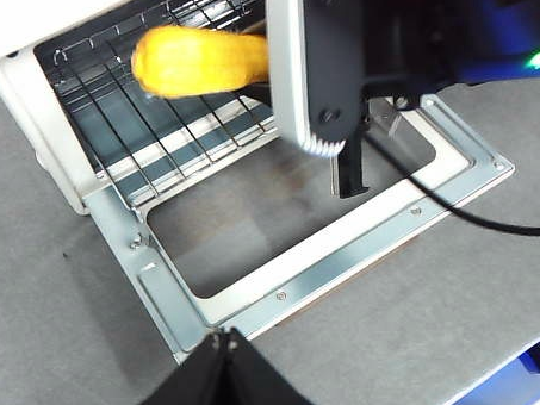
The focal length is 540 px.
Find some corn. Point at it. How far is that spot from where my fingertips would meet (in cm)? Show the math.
Where the fingertips would meet: at (229, 366), depth ≈ 12.3 cm
Corn: at (177, 62), depth ≈ 22.1 cm
Ahead = object depth - fingertip depth = 22.1 - 12.3 = 9.8 cm
Right of the fingertips ≈ -2.0 cm
Down from the fingertips ≈ -10.1 cm
Total distance = √(ahead² + right² + down²) = √(9.8² + (-2.0)² + (-10.1)²) = 14.2 cm
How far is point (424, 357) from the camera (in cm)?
39.4
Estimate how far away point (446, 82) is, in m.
0.229
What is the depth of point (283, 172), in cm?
46.5
